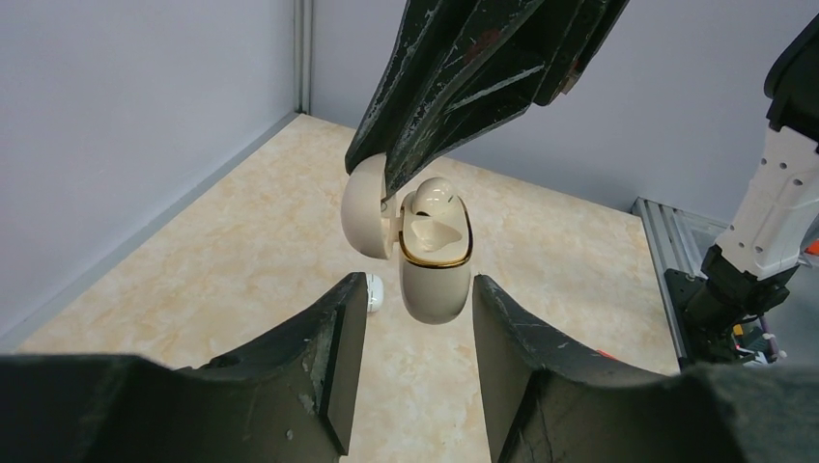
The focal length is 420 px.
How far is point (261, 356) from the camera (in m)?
0.08
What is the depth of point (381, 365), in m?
0.46
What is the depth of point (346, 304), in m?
0.11
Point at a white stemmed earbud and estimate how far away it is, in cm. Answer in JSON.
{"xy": [436, 200], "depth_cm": 13.5}
